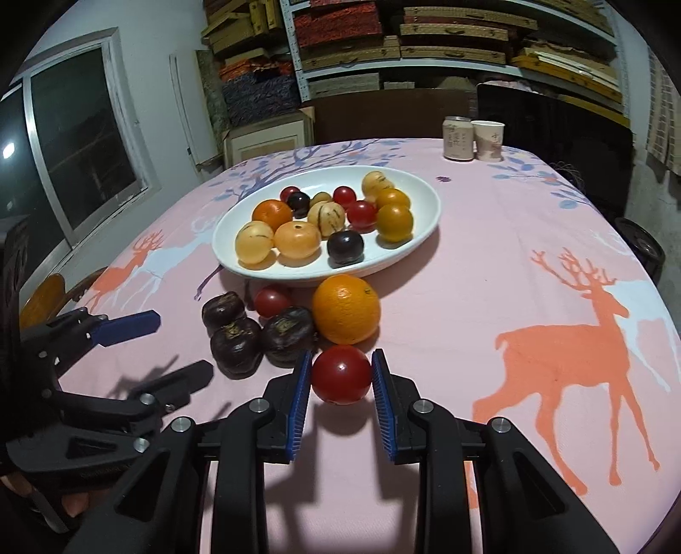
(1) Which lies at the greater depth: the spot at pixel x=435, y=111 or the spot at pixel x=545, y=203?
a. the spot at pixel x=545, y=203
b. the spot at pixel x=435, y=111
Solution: b.
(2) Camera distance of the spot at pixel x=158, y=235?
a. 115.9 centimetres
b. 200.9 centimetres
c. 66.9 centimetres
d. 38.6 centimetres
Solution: d.
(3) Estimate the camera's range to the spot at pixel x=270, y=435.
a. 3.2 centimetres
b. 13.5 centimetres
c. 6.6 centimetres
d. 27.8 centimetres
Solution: c.
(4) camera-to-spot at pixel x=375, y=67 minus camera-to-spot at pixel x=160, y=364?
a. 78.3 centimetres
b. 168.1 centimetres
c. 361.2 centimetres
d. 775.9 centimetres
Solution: a.
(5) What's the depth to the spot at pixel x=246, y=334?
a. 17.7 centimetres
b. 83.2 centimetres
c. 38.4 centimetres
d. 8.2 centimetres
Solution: a.
